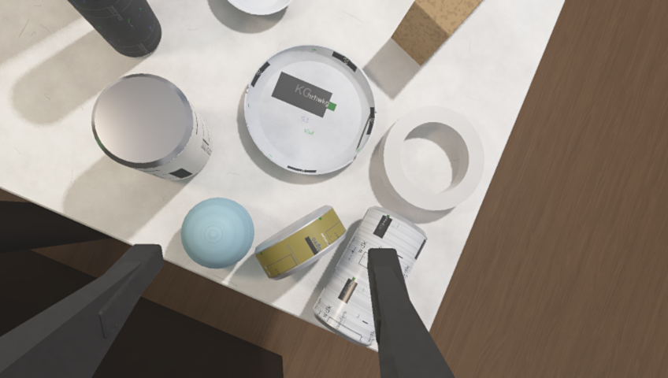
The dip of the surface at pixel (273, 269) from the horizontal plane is 53°.
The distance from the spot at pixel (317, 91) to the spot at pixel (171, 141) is 18 centimetres.
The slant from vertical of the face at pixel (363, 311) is 87°.
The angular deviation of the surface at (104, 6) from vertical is 0°.
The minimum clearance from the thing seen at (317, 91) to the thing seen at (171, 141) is 4 centimetres.
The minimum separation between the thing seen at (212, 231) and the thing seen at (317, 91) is 5 centimetres.
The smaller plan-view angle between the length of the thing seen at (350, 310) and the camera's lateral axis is 60°.
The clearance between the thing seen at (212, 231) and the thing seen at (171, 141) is 3 centimetres.
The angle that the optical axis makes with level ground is 81°.
